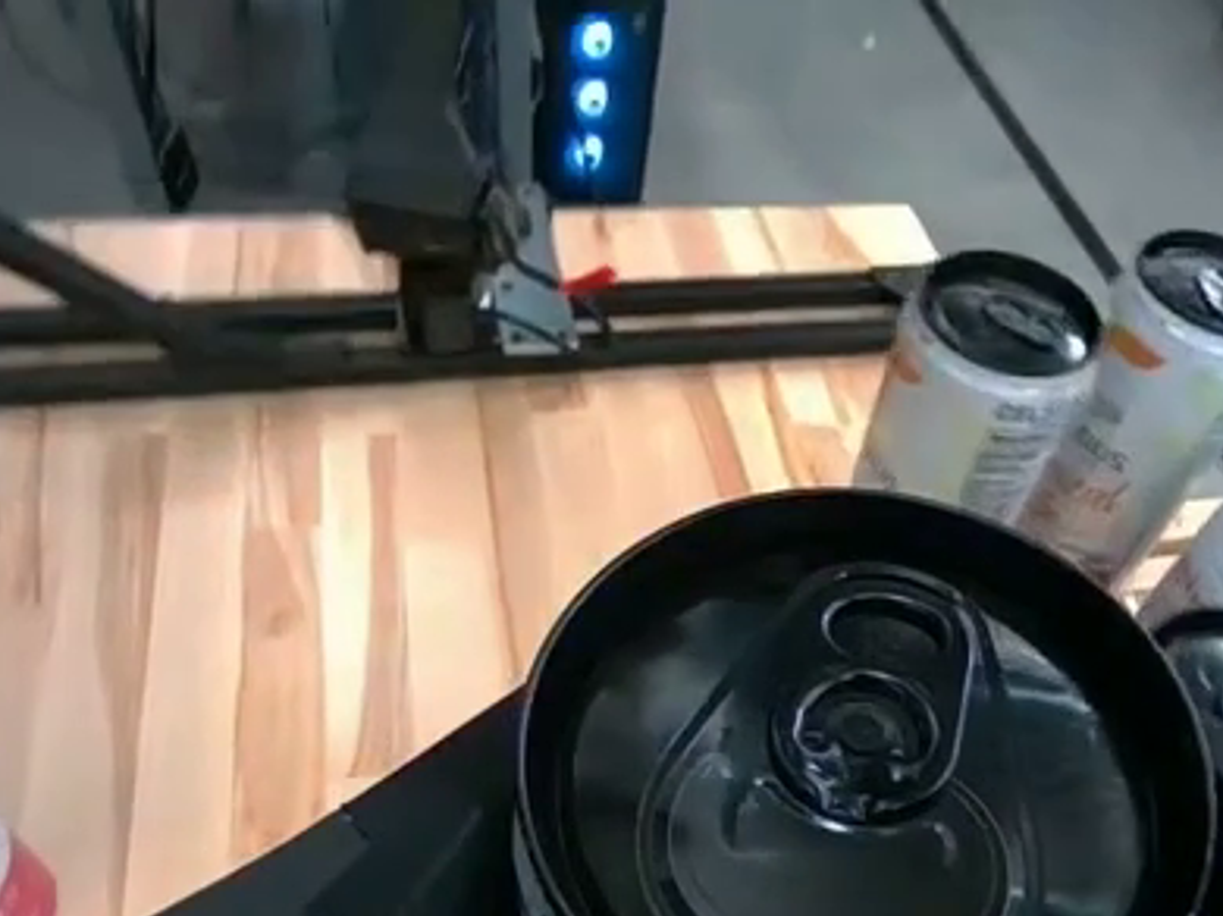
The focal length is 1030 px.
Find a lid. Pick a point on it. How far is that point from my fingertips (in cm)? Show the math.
Where the fingertips would meet: at (852, 731), depth ≈ 10.9 cm
Lid: at (867, 779), depth ≈ 8.1 cm
Ahead = object depth - fingertip depth = 8.1 - 10.9 = -2.8 cm
Right of the fingertips ≈ -0.1 cm
Down from the fingertips ≈ -0.1 cm
Distance = √(ahead² + right² + down²) = √((-2.8)² + (-0.1)² + (-0.1)²) = 2.8 cm
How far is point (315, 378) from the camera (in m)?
0.656
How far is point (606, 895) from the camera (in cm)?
7.8
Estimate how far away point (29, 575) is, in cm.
55.0
